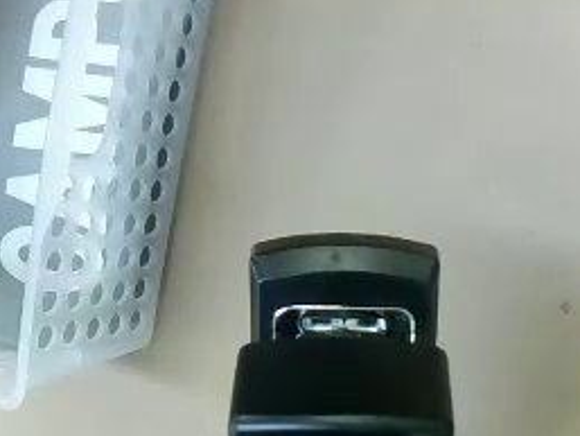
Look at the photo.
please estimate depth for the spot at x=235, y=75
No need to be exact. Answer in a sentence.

Relative to the camera, the spot at x=235, y=75 sits at a depth of 11 in.

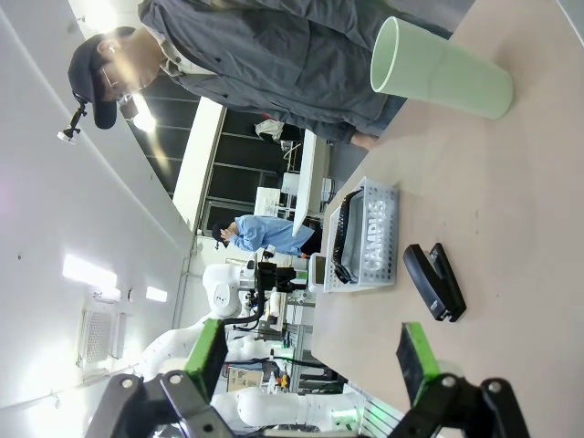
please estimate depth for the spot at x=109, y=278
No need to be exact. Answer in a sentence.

Relative to the camera, the spot at x=109, y=278 sits at a depth of 114 in.

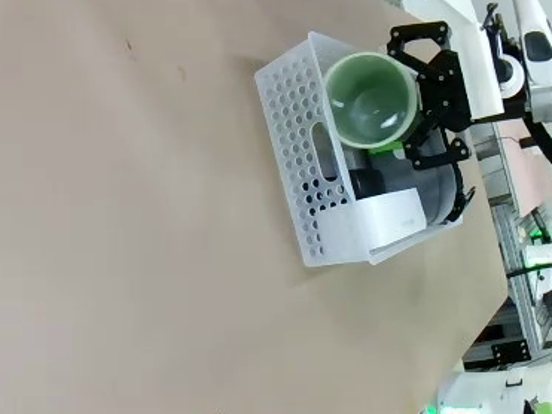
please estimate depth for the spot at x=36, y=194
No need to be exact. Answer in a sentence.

Relative to the camera, the spot at x=36, y=194 sits at a depth of 12 in.

